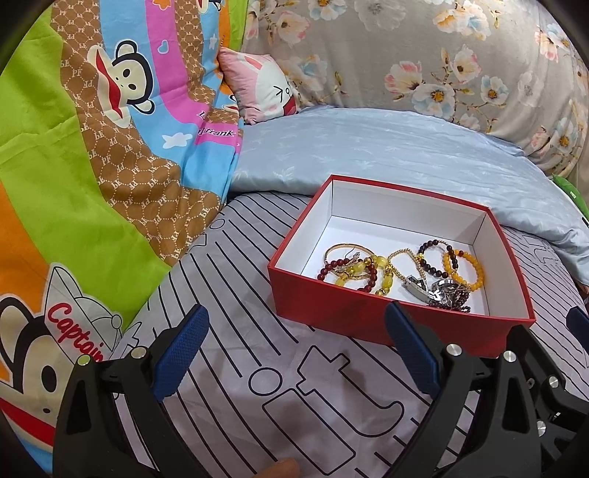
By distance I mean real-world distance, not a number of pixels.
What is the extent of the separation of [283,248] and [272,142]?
16.42 inches

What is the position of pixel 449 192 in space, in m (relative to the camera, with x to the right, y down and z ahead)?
(0.258, -0.078, 0.309)

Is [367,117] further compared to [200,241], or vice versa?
[367,117]

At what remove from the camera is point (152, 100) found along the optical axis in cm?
33.5

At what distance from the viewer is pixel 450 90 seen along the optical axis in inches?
27.01

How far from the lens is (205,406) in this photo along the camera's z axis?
130mm

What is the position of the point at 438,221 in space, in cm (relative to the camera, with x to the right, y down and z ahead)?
(19.3, -2.3, 26.0)

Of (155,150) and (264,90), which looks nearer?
(155,150)

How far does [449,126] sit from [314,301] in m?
1.069

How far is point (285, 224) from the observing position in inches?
12.22

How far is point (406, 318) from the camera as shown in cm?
8.8

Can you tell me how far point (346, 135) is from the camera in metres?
0.567

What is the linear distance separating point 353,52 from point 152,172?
3.157ft

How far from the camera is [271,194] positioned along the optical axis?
1.249 ft

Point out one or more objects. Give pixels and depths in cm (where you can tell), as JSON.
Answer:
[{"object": "jewelry", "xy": [398, 270], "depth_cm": 23.0}, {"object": "cartoon blanket", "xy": [74, 166]}, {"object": "striped sheet", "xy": [258, 324], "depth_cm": 19.3}, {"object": "red box", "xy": [331, 313], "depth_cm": 16.4}]

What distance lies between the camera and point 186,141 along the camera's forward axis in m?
0.371

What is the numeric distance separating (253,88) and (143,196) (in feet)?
2.117

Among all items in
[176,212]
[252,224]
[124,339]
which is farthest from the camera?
[176,212]
